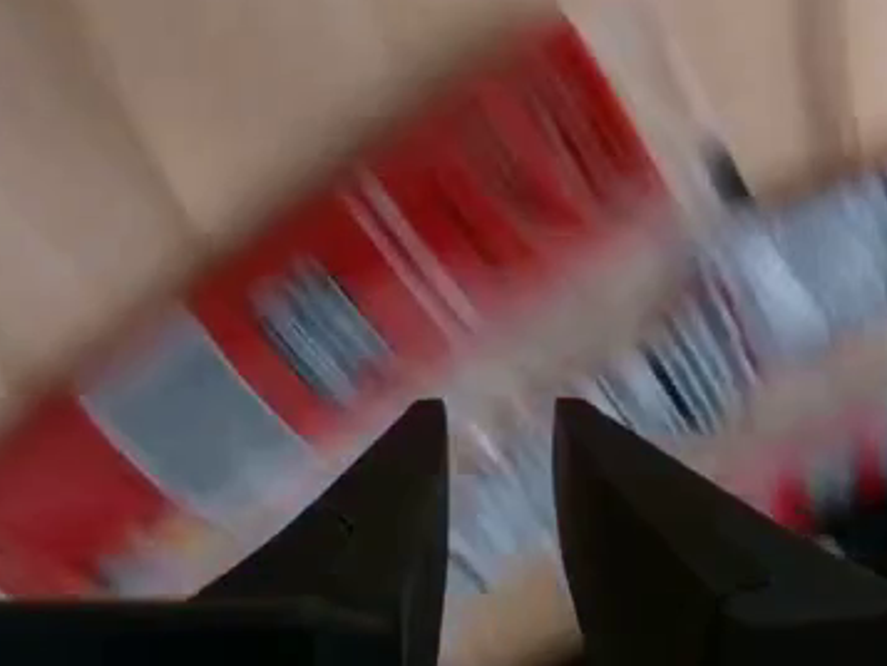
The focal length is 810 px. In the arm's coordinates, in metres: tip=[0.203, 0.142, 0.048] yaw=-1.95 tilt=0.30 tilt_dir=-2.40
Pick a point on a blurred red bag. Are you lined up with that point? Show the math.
Blurred red bag: at (388, 274)
Going straight down, the gripper lands at: (426, 276)
Offset right in the image ≈ -0.007 m
Offset up in the image ≈ 0.001 m
Image right, in the arm's axes = (cos(yaw), sin(yaw)) = (cos(-1.95), sin(-1.95)) = (-0.370, -0.929)
Image up, in the arm's axes = (-sin(yaw), cos(yaw)) = (0.929, -0.370)
Move = offset right × image right + offset up × image up = -0.007 × (-0.370, -0.929) + 0.001 × (0.929, -0.370) = (0.004, 0.006) m
New position = tip + move = (0.203, 0.142) + (0.004, 0.006) = (0.207, 0.148) m
Length of the move = √(0.004² + 0.006²) = 0.007 m
Lined up (within 0.02 m)? 0.007 < 0.02, so yes
